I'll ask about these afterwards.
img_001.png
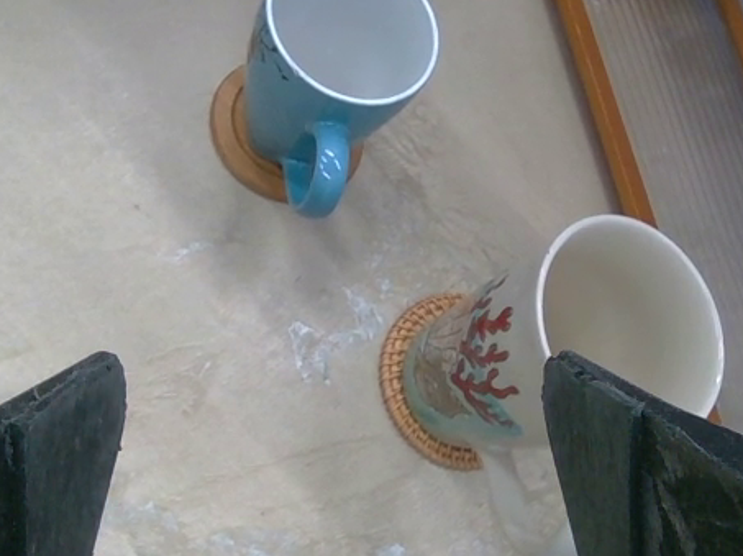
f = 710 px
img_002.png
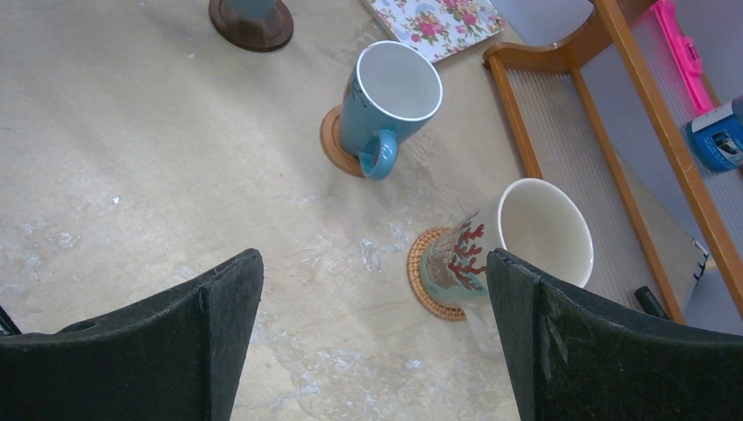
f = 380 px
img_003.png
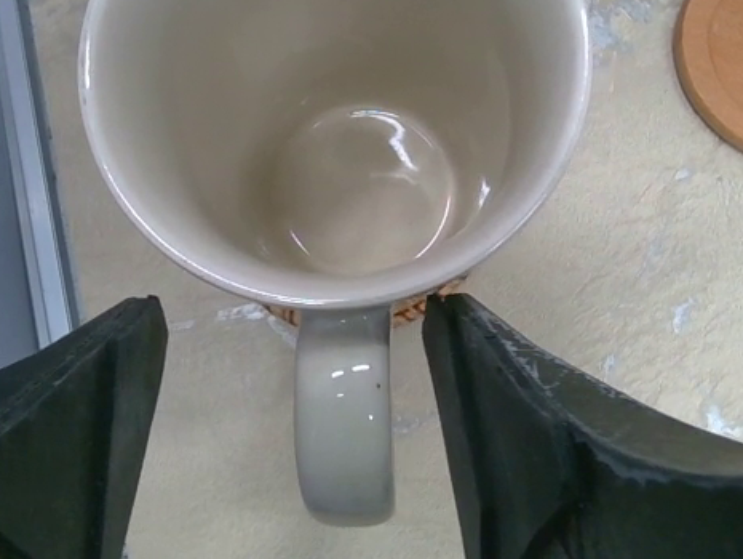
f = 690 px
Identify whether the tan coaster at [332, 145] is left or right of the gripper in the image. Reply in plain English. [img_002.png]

With respect to the fingers, the tan coaster at [332, 145] is located on the left.

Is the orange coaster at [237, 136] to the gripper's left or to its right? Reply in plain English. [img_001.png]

With the gripper as reference, the orange coaster at [237, 136] sits to the left.

